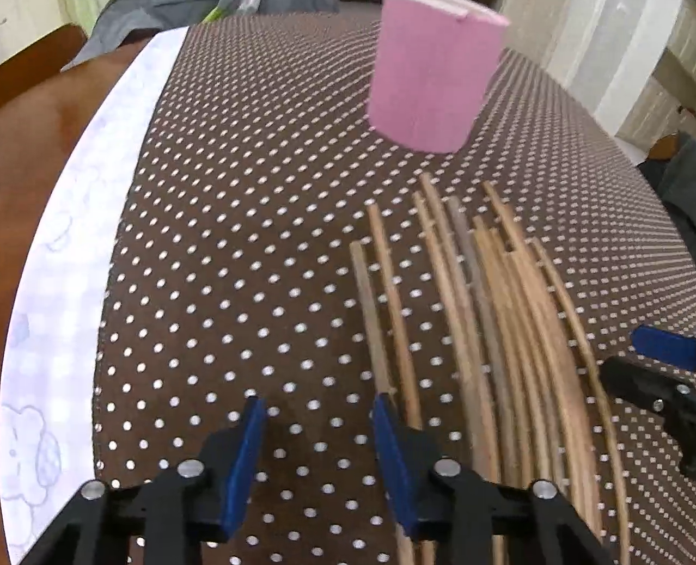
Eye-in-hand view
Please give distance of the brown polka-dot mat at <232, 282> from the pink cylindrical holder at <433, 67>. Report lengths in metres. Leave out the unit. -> 0.17
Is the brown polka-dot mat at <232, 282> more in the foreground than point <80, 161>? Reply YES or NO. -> YES.
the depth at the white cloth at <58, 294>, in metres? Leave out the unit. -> 0.13
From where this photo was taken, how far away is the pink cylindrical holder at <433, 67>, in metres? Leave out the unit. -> 0.17
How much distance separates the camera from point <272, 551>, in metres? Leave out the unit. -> 0.10
